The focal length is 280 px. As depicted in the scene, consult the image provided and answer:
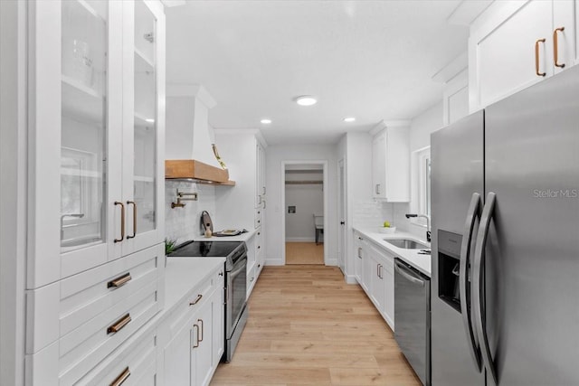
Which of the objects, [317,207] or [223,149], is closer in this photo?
[223,149]

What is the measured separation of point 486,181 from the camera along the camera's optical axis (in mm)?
1063

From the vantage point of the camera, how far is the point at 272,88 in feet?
8.64

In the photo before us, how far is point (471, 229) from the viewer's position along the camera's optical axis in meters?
1.07

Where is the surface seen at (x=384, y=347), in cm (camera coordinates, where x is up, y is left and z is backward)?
(-141, -86, -259)

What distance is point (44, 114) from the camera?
0.66 m

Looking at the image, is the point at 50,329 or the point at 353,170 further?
the point at 353,170

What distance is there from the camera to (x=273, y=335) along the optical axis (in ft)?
9.19

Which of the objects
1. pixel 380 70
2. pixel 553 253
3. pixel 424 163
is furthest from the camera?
pixel 424 163

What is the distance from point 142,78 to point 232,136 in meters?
3.30

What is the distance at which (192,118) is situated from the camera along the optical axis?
2553 millimetres

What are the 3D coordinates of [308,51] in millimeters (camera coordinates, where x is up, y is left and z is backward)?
(970, -134, -1951)

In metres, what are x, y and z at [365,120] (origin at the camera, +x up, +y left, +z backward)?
(0.98, -1.03, -3.85)

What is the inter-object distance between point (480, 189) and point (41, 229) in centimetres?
139

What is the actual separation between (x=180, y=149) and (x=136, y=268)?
158 centimetres

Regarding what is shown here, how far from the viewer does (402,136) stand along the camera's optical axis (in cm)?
390

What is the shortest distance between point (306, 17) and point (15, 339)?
5.74ft

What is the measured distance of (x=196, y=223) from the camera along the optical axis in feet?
11.8

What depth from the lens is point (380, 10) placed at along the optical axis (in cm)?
152

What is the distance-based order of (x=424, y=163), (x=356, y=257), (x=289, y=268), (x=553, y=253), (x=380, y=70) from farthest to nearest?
(x=289, y=268)
(x=356, y=257)
(x=424, y=163)
(x=380, y=70)
(x=553, y=253)

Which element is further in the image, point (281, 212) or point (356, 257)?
point (281, 212)

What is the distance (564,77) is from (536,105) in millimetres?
97

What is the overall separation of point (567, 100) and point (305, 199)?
8.23m
